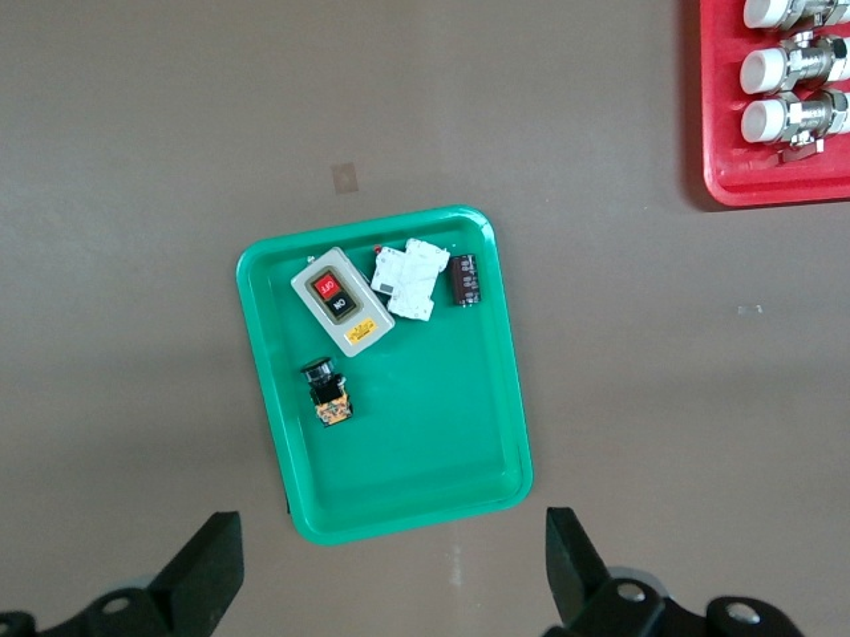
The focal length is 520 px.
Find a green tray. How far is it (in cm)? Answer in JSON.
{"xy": [432, 447], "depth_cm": 57.3}
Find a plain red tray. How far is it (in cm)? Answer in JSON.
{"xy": [741, 175], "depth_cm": 56.1}
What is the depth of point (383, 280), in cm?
51.0
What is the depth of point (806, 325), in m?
0.591
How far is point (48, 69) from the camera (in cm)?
49.7
